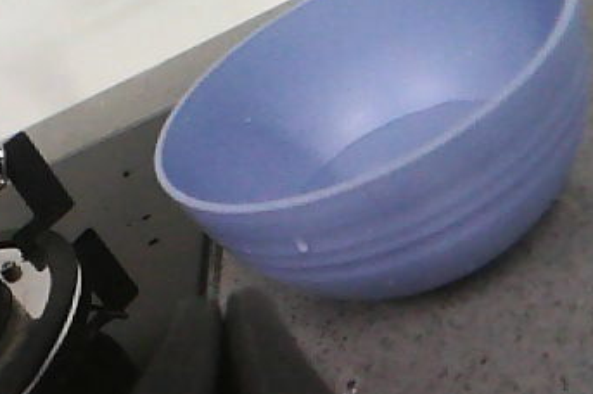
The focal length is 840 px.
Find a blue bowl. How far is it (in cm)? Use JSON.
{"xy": [374, 144], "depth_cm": 34.7}
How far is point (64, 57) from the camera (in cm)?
61.7
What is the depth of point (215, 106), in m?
0.329
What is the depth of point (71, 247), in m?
0.411
